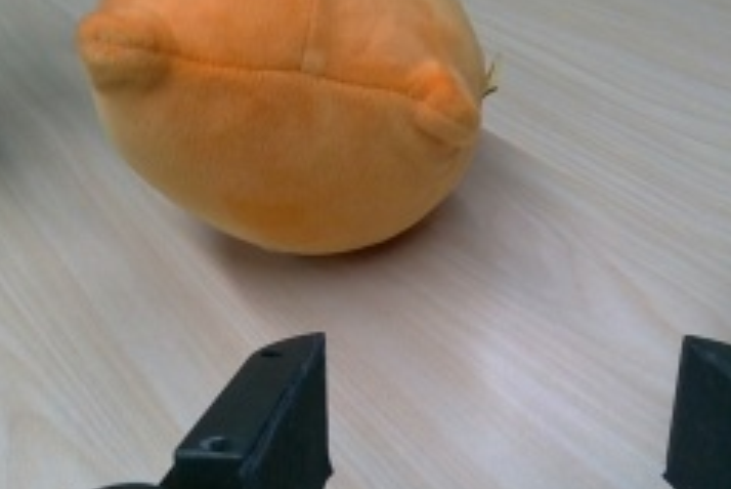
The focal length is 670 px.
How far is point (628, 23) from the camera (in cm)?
38.8
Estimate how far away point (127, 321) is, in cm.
23.4
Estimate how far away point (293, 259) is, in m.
0.25
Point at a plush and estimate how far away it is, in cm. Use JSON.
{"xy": [290, 78], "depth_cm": 17.7}
